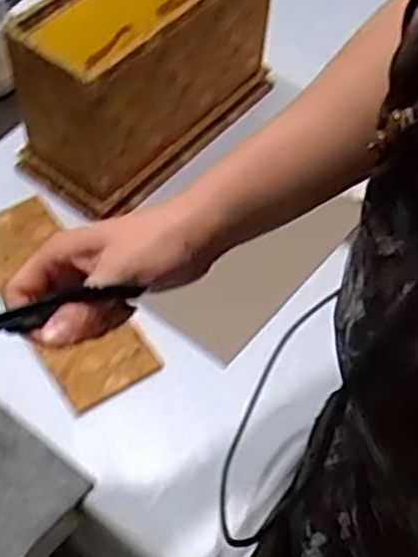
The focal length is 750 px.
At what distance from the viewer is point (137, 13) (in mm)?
919

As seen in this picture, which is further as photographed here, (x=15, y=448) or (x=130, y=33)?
(x=130, y=33)

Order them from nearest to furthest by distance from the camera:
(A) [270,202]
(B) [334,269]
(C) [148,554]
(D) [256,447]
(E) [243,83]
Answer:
(A) [270,202], (C) [148,554], (D) [256,447], (B) [334,269], (E) [243,83]

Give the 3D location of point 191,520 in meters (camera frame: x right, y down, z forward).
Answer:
(-0.016, 0.235, 0.703)

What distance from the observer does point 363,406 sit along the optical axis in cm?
30.3

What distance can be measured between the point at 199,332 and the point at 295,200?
458mm

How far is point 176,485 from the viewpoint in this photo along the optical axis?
0.72m

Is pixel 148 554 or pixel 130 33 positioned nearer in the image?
pixel 148 554

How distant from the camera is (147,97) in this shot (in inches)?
33.55

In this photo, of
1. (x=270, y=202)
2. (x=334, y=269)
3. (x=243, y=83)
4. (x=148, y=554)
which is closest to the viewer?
(x=270, y=202)

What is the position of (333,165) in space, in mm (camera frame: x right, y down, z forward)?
(76, -68, 479)

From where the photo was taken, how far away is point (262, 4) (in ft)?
3.15

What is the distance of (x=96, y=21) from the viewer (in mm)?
884

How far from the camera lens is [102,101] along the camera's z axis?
2.584 feet

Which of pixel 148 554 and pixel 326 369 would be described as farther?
pixel 326 369

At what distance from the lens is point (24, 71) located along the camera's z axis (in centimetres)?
81.7

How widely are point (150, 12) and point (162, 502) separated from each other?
0.57 m

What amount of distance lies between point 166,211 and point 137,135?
0.45 metres

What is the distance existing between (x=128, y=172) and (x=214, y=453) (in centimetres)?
35.7

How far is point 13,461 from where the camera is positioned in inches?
28.11

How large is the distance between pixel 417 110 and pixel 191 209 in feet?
0.65

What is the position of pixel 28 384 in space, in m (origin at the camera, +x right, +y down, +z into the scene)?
(-0.190, 0.112, 0.766)

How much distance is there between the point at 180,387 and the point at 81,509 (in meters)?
0.17
